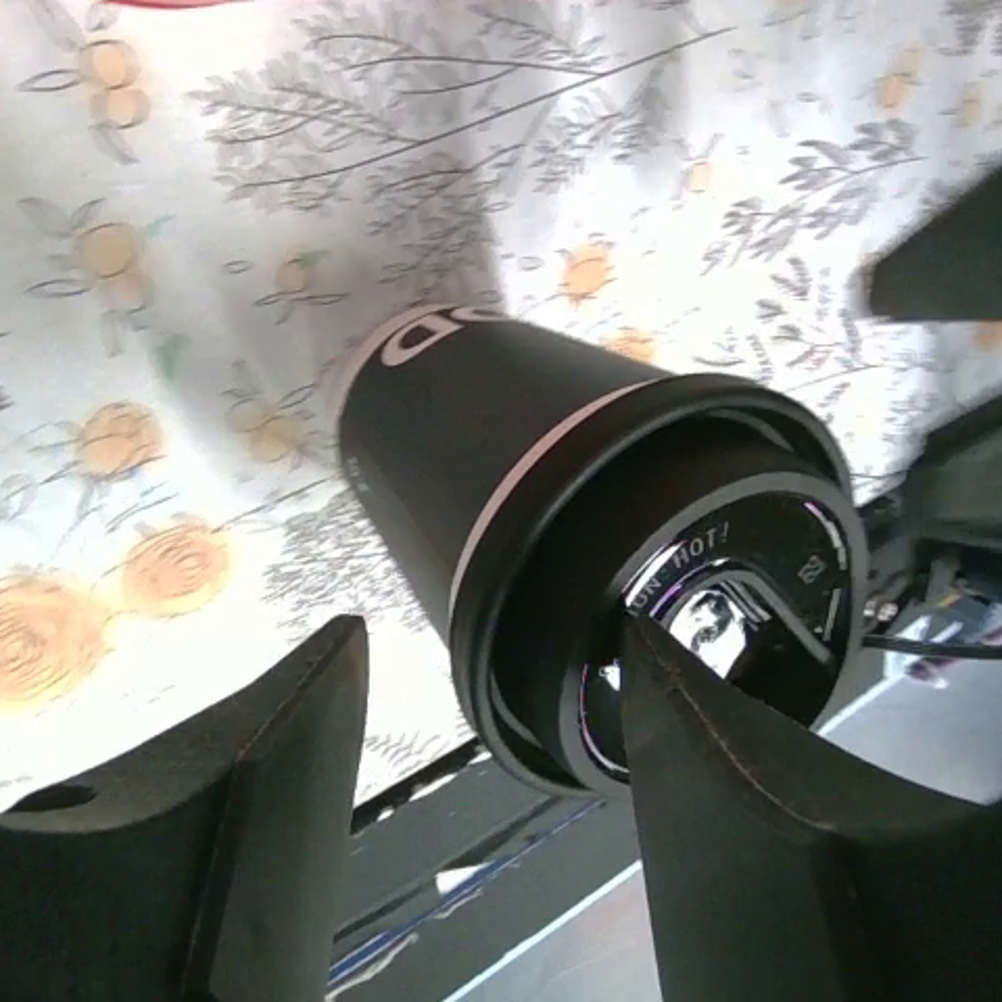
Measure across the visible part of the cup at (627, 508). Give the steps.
Real size ≈ 8.3 cm
Endpoints: (410, 587), (830, 436)
Apparent size = √((830 - 410)² + (587 - 436)²) = 446 px
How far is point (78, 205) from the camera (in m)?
0.187
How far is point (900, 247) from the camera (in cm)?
21.0
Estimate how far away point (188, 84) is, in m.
0.189
